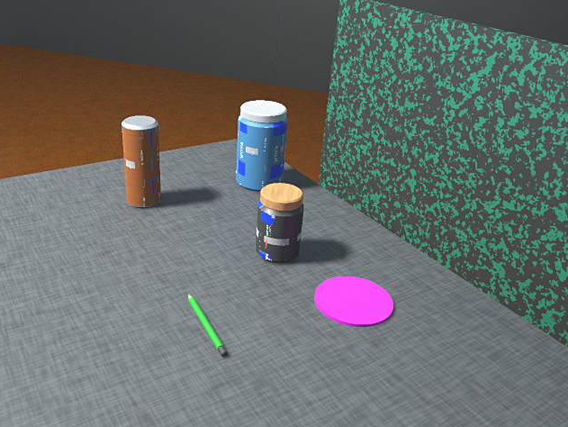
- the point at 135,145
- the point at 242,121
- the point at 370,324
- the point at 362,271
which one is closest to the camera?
the point at 370,324

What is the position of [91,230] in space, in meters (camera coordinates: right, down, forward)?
(-0.276, 0.024, 0.792)

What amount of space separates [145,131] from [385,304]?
411mm

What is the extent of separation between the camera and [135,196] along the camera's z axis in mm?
846

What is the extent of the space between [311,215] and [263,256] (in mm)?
156

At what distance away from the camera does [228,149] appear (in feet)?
3.59

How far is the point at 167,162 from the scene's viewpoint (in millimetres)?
1018

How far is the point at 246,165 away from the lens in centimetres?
91.9

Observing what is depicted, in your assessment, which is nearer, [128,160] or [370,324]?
[370,324]

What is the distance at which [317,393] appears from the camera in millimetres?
557

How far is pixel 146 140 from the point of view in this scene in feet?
2.64

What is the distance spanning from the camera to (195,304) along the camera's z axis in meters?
0.65

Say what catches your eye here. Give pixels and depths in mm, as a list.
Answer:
- pen (208, 327): 618 mm
- can (141, 160): 818 mm
- coaster (354, 302): 686 mm
- jar (261, 144): 895 mm

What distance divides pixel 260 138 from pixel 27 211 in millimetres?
373

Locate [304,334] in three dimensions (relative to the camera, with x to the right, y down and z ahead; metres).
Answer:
(0.023, 0.136, 0.632)

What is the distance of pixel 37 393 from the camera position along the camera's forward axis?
1.722 feet

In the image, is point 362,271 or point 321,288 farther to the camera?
point 362,271

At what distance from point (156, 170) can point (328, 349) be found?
39.3 cm
